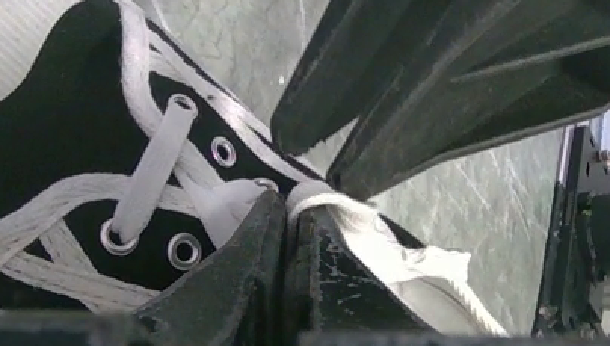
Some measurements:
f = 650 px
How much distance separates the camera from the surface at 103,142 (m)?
0.151 metres
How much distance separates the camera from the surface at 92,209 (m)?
0.143 metres
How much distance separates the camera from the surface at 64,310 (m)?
0.140 metres
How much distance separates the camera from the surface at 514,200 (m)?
0.430 metres
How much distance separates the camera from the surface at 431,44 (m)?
0.129 metres
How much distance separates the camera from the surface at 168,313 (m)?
0.084 metres
